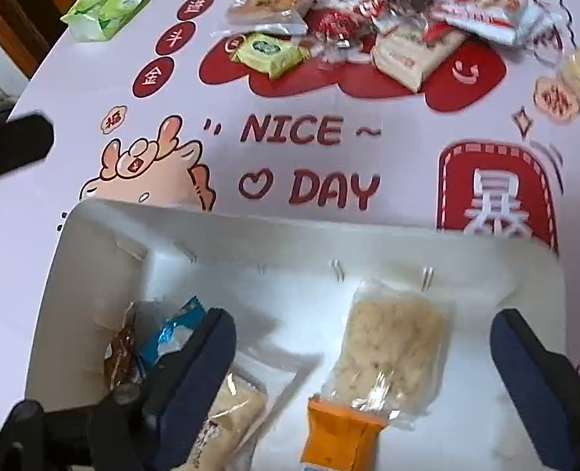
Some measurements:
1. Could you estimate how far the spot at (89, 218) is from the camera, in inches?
Somewhere near 10.5 inches.
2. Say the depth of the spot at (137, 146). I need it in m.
Approximately 0.381 meters.
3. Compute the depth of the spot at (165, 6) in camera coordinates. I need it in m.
It's roughly 0.484 meters from the lens.
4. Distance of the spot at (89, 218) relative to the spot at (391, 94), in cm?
Roughly 27.5 centimeters.
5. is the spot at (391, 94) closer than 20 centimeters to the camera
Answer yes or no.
No.
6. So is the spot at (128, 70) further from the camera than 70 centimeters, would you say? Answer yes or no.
No.
